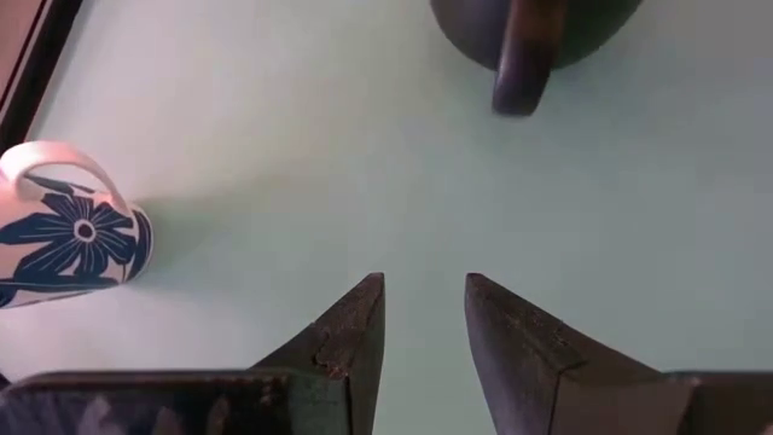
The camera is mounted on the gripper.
What is the two-direction offset between the gripper axis and the handle at column 33, row 155 (cm)? Answer in a sentence.
Answer:
You point straight at the handle at column 33, row 155 after moving 20.2 cm left and 1.8 cm up.
Looking at this frame, how far are the fingertips from the blue floral mug at column 76, row 235 (cm)? Answer in a sentence.
Answer:
The distance separating the blue floral mug at column 76, row 235 from the fingertips is 23.8 cm.
I need the approach-axis distance from the fingertips to the handle at column 33, row 155. Use cm. Answer in a sentence.
Answer:
The approach depth from the fingertips to the handle at column 33, row 155 is about 11.0 cm.
